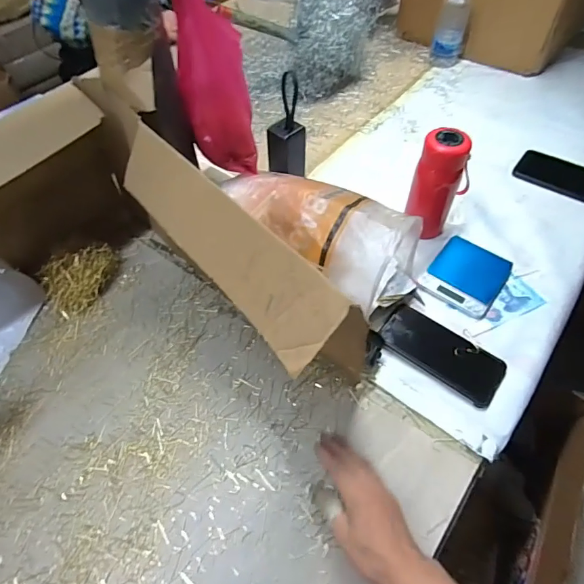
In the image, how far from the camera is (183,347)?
0.624m

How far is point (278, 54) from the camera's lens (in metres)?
1.161

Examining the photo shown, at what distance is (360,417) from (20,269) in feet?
1.854

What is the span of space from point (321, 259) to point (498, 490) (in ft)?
2.661

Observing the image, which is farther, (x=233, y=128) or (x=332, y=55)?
(x=332, y=55)

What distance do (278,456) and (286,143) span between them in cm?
51.5

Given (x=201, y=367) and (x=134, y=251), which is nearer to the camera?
(x=201, y=367)

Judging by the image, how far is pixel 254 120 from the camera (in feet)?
3.138

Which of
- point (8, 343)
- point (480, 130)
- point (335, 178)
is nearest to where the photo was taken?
point (8, 343)

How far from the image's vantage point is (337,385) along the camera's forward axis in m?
0.582

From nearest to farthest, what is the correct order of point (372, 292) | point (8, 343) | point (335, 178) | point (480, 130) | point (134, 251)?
point (372, 292) → point (8, 343) → point (134, 251) → point (335, 178) → point (480, 130)

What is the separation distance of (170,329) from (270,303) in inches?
11.40

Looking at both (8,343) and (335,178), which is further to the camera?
(335,178)

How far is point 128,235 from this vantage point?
0.767 m

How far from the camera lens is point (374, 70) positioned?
3.551ft

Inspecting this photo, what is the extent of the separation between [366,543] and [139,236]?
1.968 ft

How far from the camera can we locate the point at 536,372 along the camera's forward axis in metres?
0.595

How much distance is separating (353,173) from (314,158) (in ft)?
0.302

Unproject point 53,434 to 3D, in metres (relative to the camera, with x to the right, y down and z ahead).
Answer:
(-0.312, 0.186, 0.552)

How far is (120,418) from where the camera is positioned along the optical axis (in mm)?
563

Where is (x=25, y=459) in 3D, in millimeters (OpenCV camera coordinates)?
(-339, 212, 536)

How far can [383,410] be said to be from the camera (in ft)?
1.852

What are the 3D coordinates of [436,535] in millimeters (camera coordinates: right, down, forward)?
(159, 268, 489)
